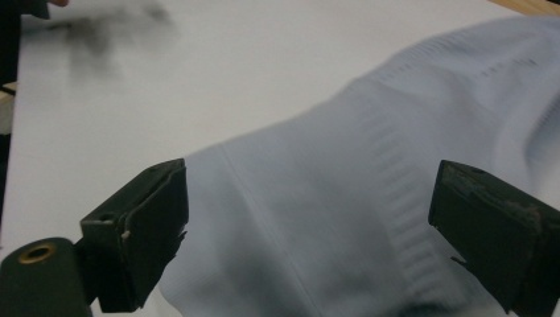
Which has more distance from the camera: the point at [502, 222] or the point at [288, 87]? The point at [288, 87].
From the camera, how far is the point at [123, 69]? 29.6 centimeters.
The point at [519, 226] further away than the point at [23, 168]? Nope.
